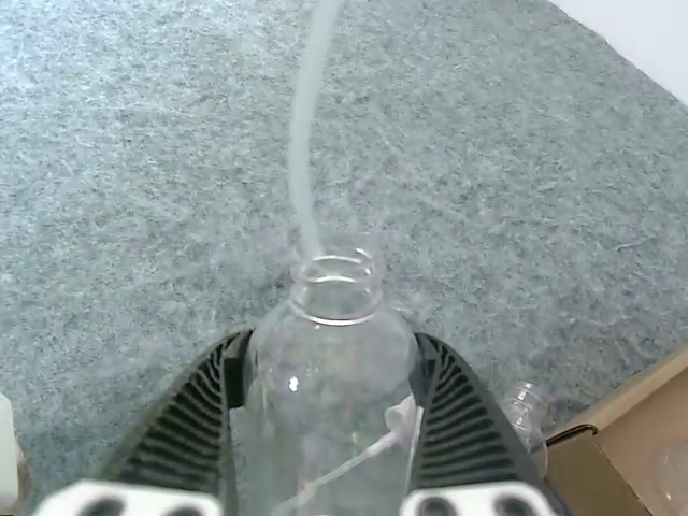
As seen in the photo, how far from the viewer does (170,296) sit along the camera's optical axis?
0.238 m

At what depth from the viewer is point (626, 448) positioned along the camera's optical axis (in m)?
0.226

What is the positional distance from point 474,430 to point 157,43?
0.328m

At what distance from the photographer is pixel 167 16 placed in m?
0.338

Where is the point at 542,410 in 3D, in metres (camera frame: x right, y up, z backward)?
(0.089, -0.072, -0.231)

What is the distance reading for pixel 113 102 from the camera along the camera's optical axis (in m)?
0.293

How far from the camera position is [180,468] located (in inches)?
3.29

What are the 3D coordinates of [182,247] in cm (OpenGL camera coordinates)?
(-8.9, 0.6, -25.2)

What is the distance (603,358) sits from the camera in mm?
248

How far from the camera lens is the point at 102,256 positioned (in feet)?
0.802

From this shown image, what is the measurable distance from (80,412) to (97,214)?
10.2 cm

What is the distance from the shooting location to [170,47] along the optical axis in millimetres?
322

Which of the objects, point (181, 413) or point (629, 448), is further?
point (629, 448)

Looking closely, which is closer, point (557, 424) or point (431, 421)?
point (431, 421)

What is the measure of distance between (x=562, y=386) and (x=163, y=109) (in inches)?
10.72

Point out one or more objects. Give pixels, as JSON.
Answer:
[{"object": "uncapped bottle", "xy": [333, 372]}]

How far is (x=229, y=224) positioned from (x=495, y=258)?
0.148 metres
